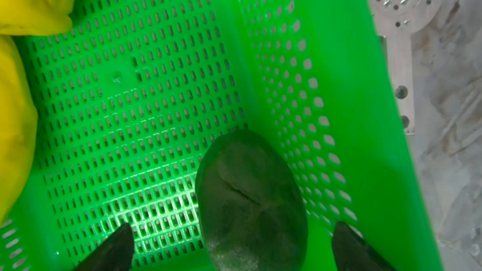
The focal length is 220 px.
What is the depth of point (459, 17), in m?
0.15
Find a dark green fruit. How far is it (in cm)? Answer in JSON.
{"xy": [252, 212], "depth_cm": 10.7}
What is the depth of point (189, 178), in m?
0.16
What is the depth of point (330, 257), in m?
0.11
